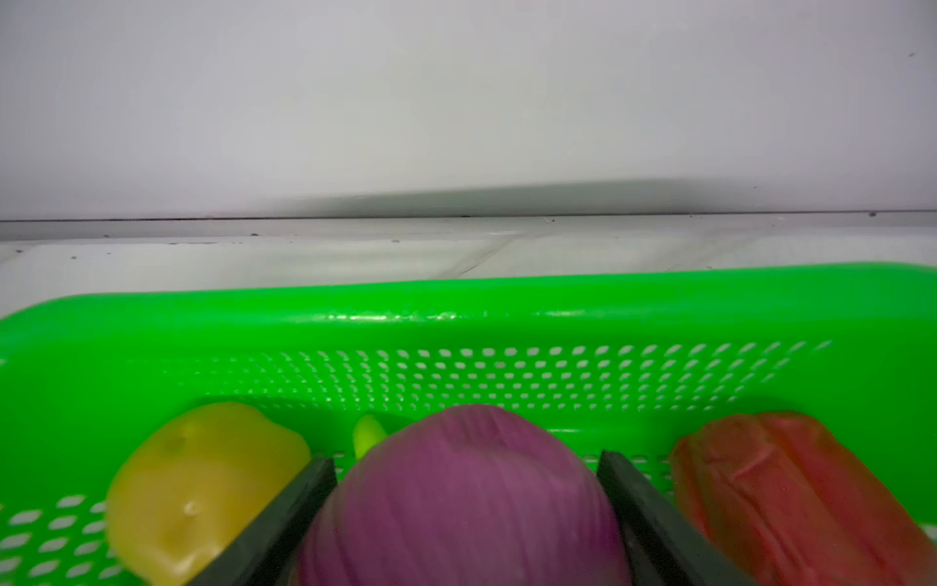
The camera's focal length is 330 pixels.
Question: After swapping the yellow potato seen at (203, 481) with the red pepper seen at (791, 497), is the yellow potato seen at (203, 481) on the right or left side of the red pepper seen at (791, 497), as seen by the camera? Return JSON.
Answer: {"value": "right"}

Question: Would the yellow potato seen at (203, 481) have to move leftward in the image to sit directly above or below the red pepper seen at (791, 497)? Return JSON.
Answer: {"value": "no"}

